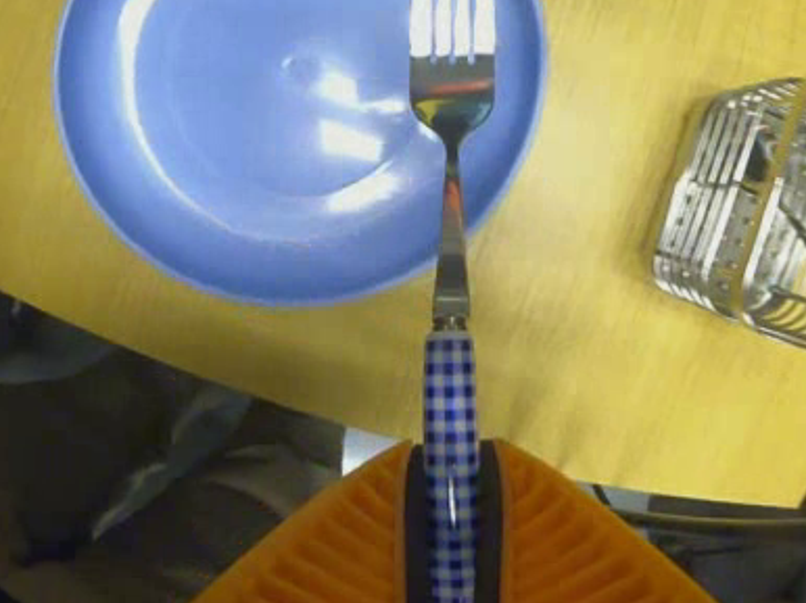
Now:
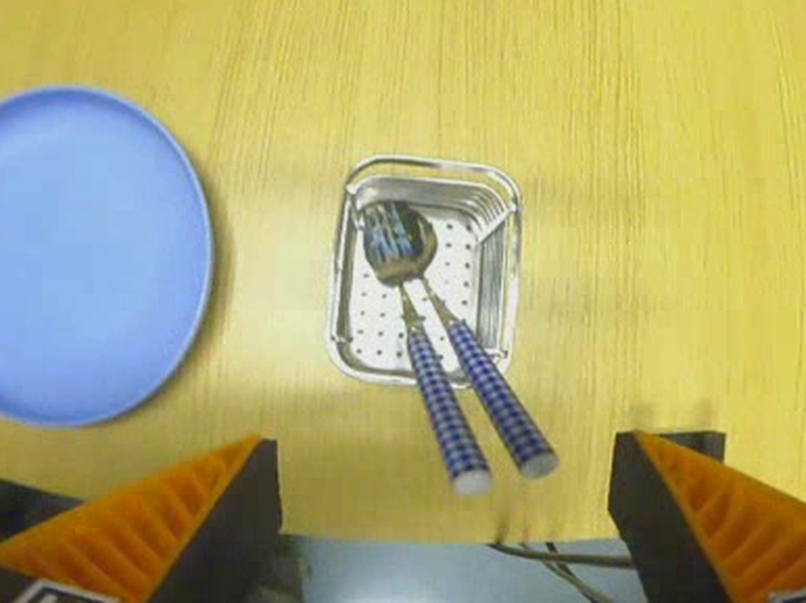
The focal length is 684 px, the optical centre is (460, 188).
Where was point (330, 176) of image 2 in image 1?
[672, 43]
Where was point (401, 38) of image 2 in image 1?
out of view
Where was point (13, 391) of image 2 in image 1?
[177, 234]
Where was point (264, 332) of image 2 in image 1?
[539, 215]
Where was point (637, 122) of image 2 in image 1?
out of view
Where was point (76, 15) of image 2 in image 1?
out of view
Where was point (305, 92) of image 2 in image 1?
out of view
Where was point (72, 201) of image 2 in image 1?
out of view
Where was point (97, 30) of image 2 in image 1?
out of view
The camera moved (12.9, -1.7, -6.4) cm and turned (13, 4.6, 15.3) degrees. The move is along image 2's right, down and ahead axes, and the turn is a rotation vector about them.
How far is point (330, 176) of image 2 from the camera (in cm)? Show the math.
Match in image 1: (672, 43)
Lens distortion: too large to triangulate
Depth ≈ 37.7 cm
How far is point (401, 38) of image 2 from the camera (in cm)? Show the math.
Match in image 1: out of view, so can't triangulate
Depth ≈ 40.3 cm
